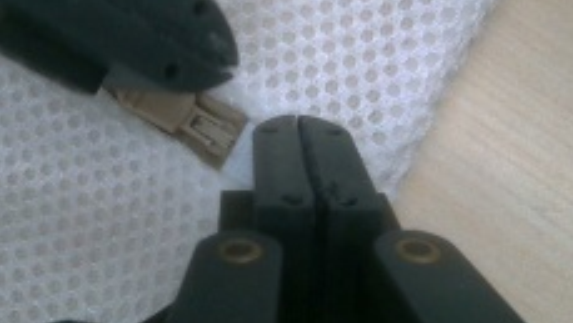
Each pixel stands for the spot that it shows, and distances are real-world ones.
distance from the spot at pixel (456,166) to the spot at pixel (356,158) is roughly forty-two millimetres
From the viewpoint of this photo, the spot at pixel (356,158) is eighty-two millimetres away.
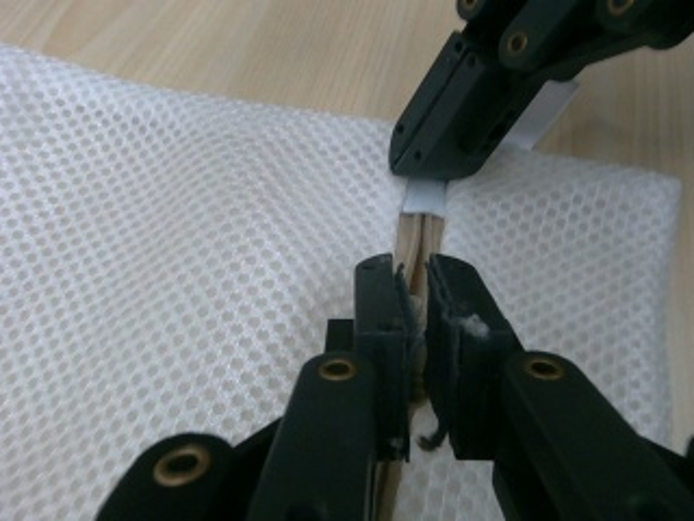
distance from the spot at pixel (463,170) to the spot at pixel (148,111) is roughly one hundred four millimetres
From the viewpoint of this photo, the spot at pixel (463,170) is one hundred thirty-six millimetres away.
